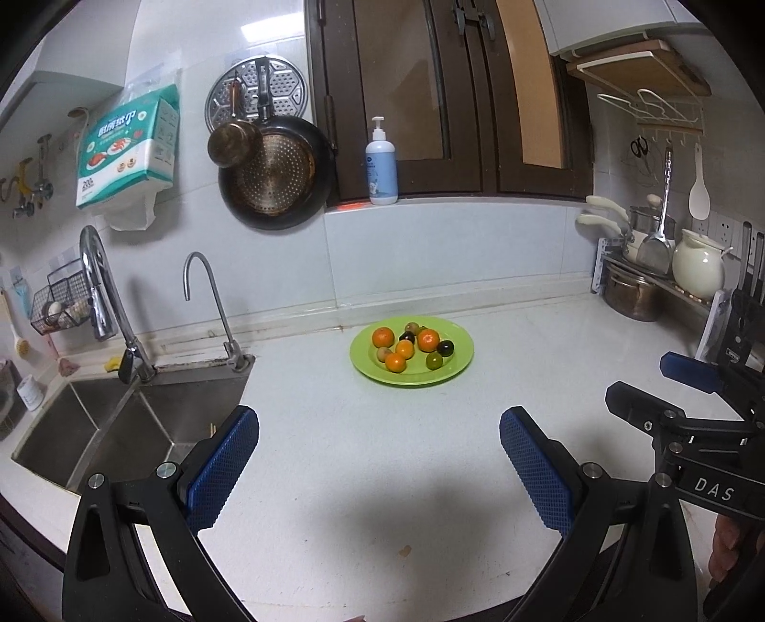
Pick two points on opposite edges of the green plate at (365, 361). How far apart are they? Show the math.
True size ≈ 21.8 cm
Edge pixels: (349, 350), (474, 350)
Size in the image = 474 - 349 = 125 px
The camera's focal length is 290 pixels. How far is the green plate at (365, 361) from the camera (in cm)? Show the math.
Distance = focal length * true size / size in the image = 290 * 21.8 / 125 = 50.6 cm
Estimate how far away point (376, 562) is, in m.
0.213
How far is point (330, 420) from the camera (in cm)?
39.8
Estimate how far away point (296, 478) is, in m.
0.310
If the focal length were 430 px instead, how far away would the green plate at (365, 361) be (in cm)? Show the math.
Distance = focal length * true size / size in the image = 430 * 21.8 / 125 = 75.0 cm
